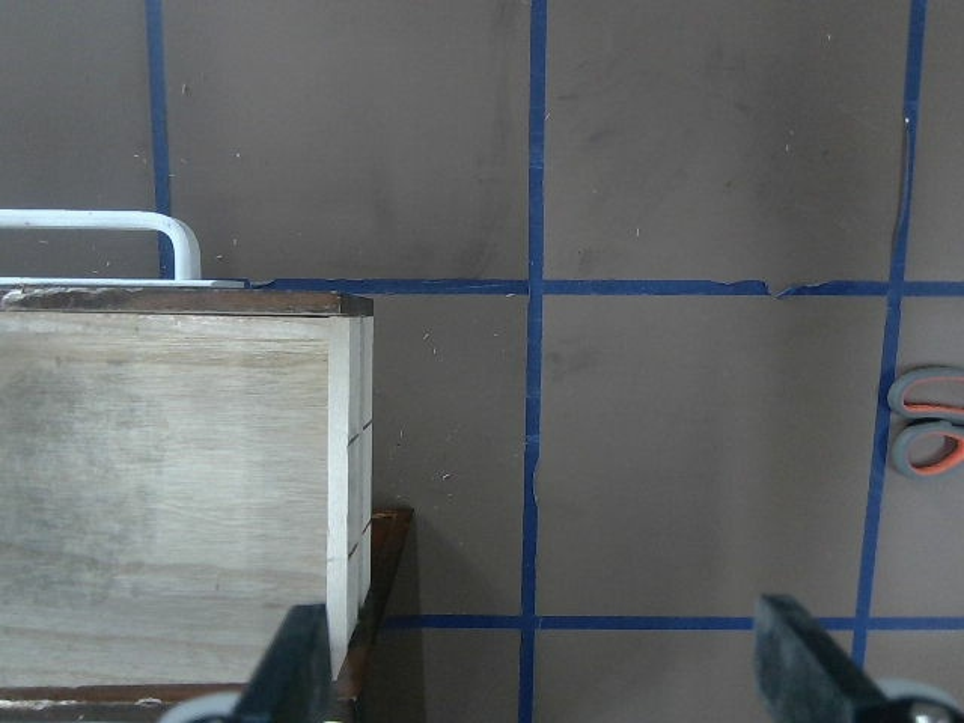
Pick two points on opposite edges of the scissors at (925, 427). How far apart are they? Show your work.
True size: about 7.6 cm
Endpoints: (925, 368), (925, 478)
Size in pixels = 478 - 368 = 110 px
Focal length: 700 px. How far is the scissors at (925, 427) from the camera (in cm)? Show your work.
Distance from the camera = focal length * true size / size in pixels = 700 * 7.6 / 110 = 48.4 cm
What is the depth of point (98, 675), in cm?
36.6
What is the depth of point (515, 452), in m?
0.481
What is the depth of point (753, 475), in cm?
48.2
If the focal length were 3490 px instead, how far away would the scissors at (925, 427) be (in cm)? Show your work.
Distance from the camera = focal length * true size / size in pixels = 3490 * 7.6 / 110 = 241.1 cm
